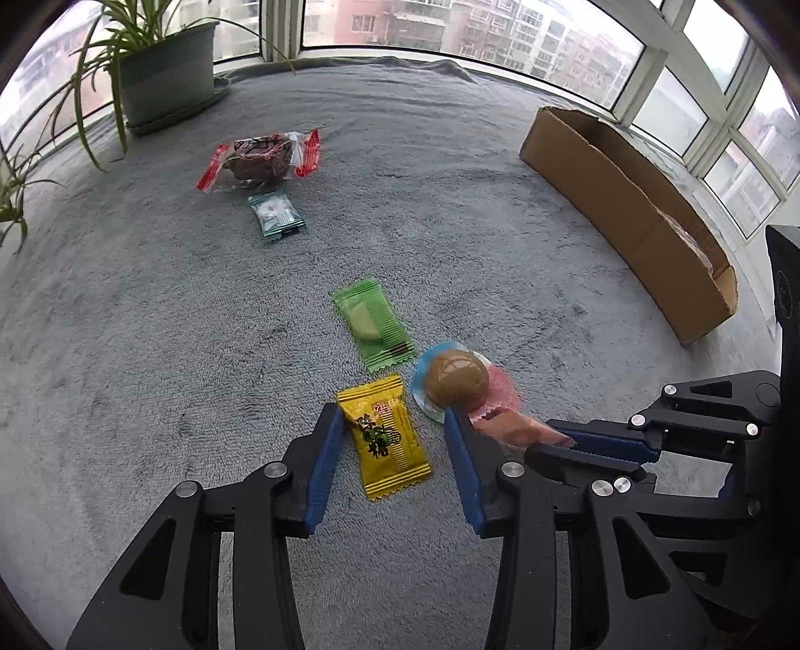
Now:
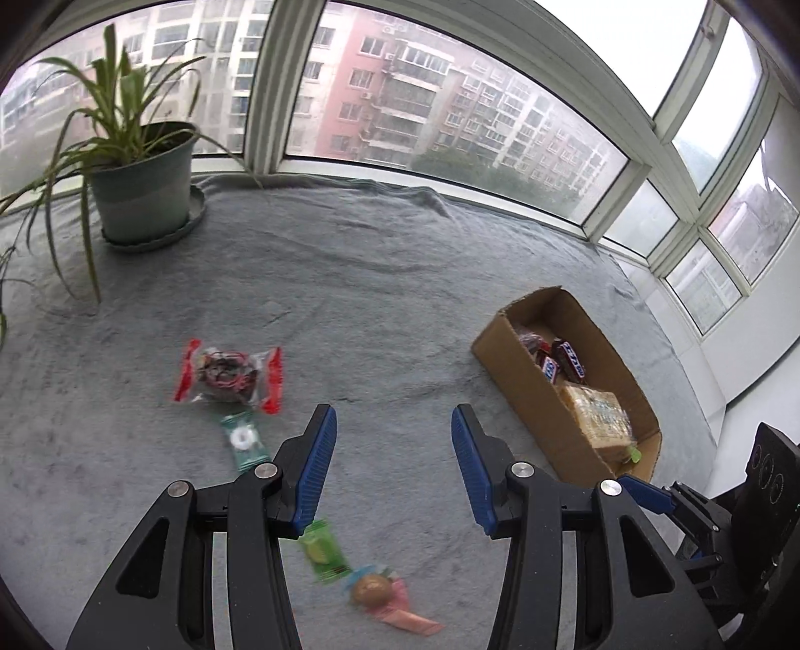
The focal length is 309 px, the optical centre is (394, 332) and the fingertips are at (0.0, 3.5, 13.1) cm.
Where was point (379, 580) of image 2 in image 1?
[470, 359]
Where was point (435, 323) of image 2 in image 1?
[479, 137]
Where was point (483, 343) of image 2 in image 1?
[532, 144]
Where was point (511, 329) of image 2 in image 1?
[557, 119]
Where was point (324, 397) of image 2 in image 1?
[368, 174]
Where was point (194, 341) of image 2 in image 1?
[223, 145]
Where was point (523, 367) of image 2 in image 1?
[582, 154]
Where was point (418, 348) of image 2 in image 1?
[465, 149]
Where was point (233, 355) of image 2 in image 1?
[266, 136]
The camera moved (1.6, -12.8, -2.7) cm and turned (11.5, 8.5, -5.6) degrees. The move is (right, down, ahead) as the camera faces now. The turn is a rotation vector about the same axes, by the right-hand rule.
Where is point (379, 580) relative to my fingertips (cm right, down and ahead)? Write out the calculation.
Match in image 1: (470, 359)
Lens distortion: too large to triangulate
Depth ≈ 16.3 cm
Right of the camera ≈ -1.0 cm
Down from the camera ≈ 17.3 cm
From the fingertips = (right, down, depth) - fingertips = (-1.0, 17.3, 16.3) - (0.0, 3.5, 13.1) = (-1.0, 13.8, 3.2) cm
Would closing now pinch that exact spot? no
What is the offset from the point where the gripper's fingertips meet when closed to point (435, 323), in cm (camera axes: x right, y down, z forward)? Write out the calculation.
Match in image 1: (479, 137)
Lens distortion: too large to triangulate
Depth ≈ 33.9 cm
Right of the camera = (x - centre x) · depth / focal length = (435 - 394) · 33.9 / 309 = 4.5 cm
Down from the camera = (y - centre y) · depth / focal length = (323 - 332) · 33.9 / 309 = -1.0 cm
From the fingertips = (right, down, depth) - fingertips = (4.5, -1.0, 33.9) - (0.0, 3.5, 13.1) = (4.5, -4.5, 20.8) cm
Would closing now pinch that exact spot? no
